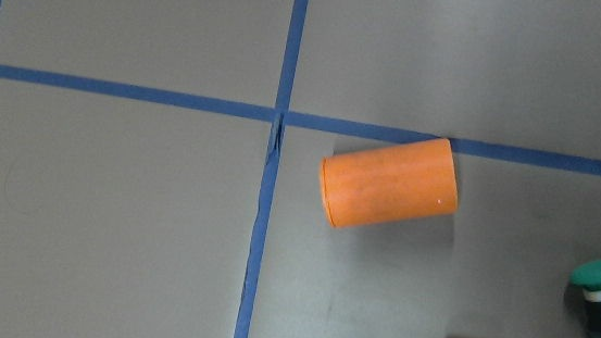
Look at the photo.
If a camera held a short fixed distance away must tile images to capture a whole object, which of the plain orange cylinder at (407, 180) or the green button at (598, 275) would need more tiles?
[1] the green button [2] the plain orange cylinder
[2]
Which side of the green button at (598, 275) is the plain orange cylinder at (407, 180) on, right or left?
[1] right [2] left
[2]
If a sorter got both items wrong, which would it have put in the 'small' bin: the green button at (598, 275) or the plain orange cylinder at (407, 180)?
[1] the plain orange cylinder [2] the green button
[1]
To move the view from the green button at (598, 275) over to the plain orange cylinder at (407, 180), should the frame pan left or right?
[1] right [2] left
[2]
